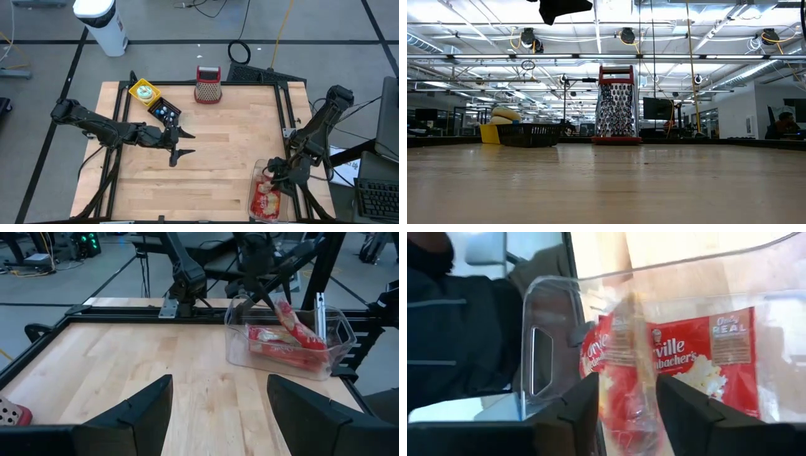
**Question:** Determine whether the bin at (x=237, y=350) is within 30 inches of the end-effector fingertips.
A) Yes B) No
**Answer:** A) Yes

